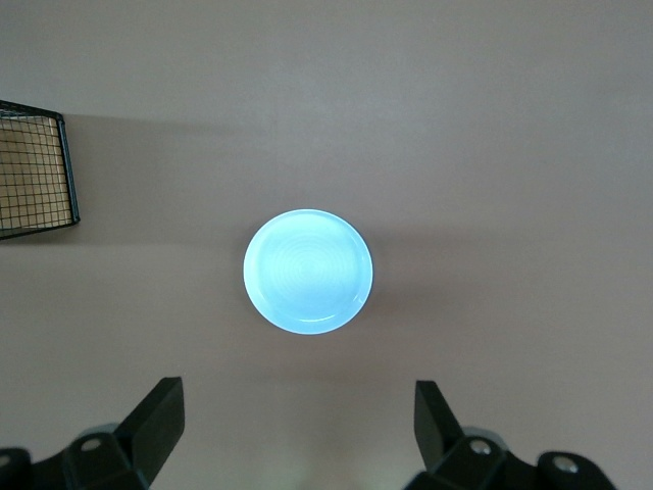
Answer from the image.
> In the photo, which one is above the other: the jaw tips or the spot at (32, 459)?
The jaw tips
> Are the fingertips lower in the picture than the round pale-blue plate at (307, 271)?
Yep
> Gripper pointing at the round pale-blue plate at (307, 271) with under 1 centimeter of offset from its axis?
Nope
